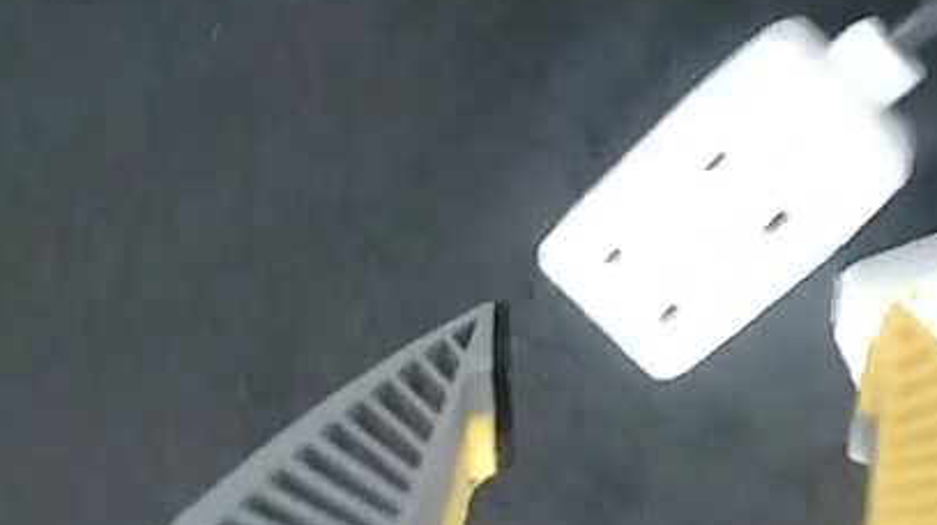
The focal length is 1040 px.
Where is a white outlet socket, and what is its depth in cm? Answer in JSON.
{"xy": [735, 199], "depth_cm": 14.8}
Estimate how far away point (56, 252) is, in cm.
20.8
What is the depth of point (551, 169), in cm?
17.7
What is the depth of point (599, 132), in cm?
17.3
